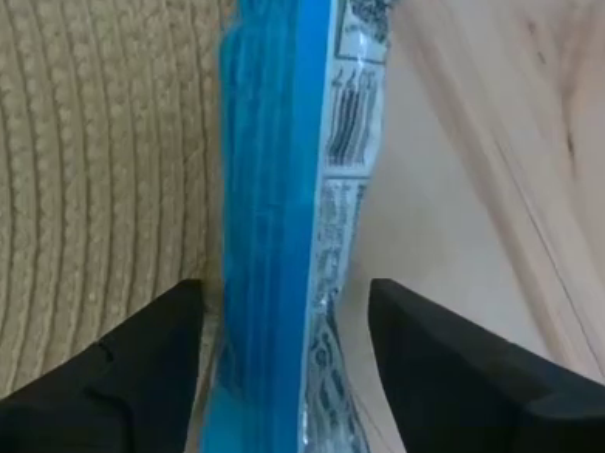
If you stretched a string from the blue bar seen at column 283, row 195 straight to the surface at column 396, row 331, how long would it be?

Straight-line distance, the blue bar seen at column 283, row 195 to the surface at column 396, row 331: 3.3 cm.

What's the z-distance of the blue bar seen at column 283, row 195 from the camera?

The photo places the blue bar seen at column 283, row 195 at a depth of 8.3 cm.

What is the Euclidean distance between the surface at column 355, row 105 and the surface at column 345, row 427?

Measured point to point, the surface at column 355, row 105 and the surface at column 345, row 427 are 6.1 cm apart.

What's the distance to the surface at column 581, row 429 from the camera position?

Looking through the camera, the surface at column 581, row 429 is about 5.4 cm away.

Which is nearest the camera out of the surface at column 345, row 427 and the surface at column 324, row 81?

In the comparison between the surface at column 345, row 427 and the surface at column 324, row 81, the closer to the camera is the surface at column 324, row 81.

